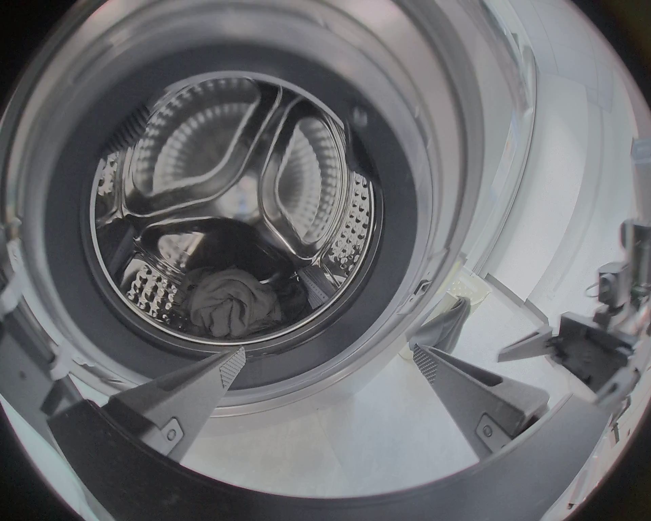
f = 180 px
Give the depth of the surface at (211, 331) relative to the camera.
A) 0.028 meters
B) 0.233 meters
C) 0.115 meters
D) 0.057 meters
B) 0.233 meters
The surface at (257, 259) is how far from the camera?
A) 0.407 meters
B) 0.254 meters
A) 0.407 meters
what is distance of the surface at (210, 208) to the camera
A) 0.297 meters
B) 0.205 meters
A) 0.297 meters
From where this photo was taken, how far away is the surface at (340, 195)?
A) 0.427 meters
B) 0.277 meters
A) 0.427 meters
Camera distance of the surface at (318, 388)?
A) 0.634 meters
B) 0.401 meters
C) 0.254 meters
C) 0.254 meters
Check: the surface at (300, 209) nearer than 0.3 meters to camera?
A) No
B) Yes
A) No
What is the distance between the camera and the surface at (235, 295)?
A) 0.265 meters
B) 0.056 meters
C) 0.576 meters
D) 0.122 meters
A) 0.265 meters
